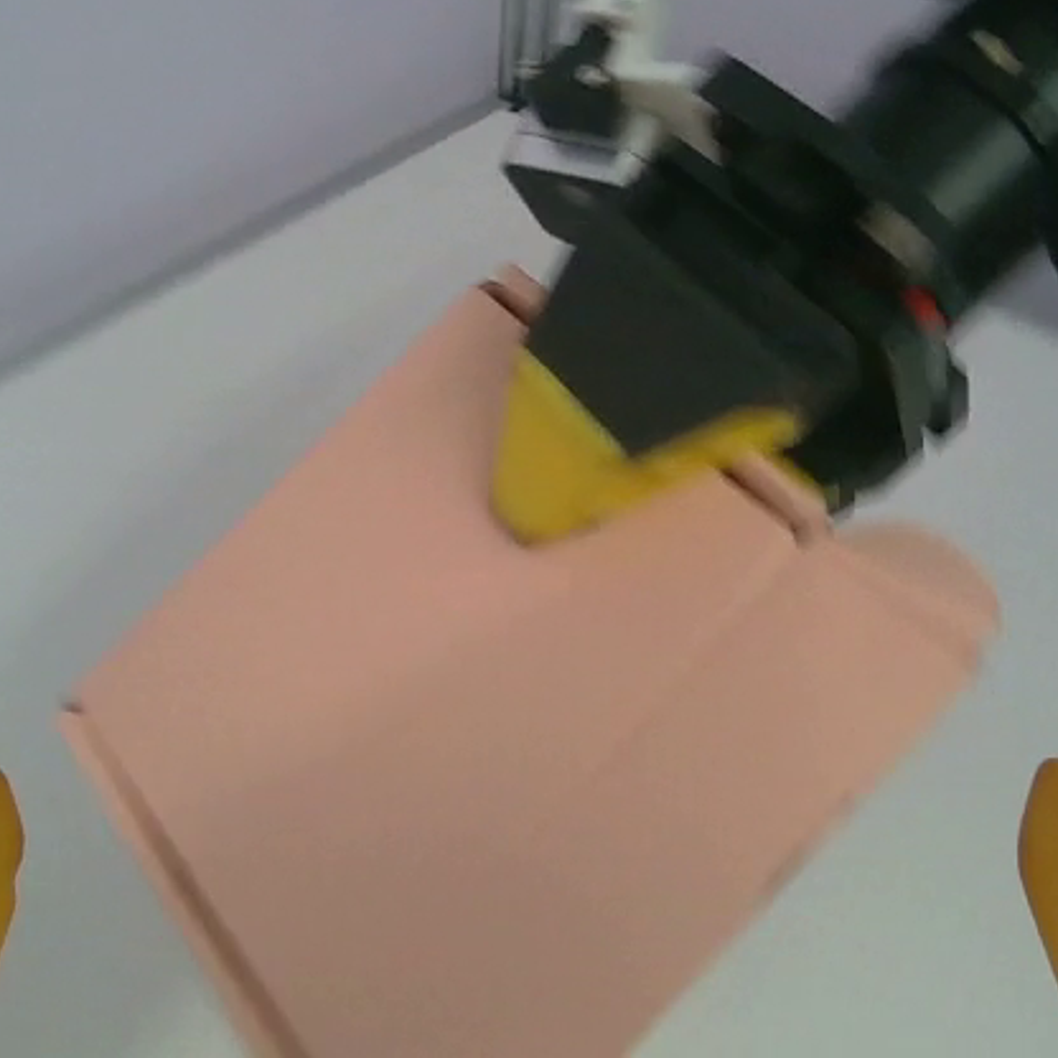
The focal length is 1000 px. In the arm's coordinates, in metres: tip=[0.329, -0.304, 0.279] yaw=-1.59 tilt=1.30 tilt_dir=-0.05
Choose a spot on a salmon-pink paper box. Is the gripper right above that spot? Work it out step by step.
Salmon-pink paper box: at (456, 789)
Going straight down, the gripper lands: below the picture
Offset right in the picture ≈ 0.000 m
Offset up in the picture ≈ 0.055 m
Picture right, in the arm's axes = (cos(yaw), sin(yaw)) = (cos(-1.59), sin(-1.59)) = (-0.019, -1.000)
Picture up, in the arm's axes = (-sin(yaw), cos(yaw)) = (1.000, -0.019)
Move = offset right * picture right + offset up * picture up = 0.000 * (-0.019, -1.000) + 0.055 * (1.000, -0.019) = (0.055, -0.001) m
Target = tip + move = (0.329, -0.304) + (0.055, -0.001) = (0.384, -0.305) m
Distance to move = sqrt(0.055^2 + (-0.001)^2) = 0.055 m
Lined up (within 0.02 m)? 0.055 >= 0.02, so no
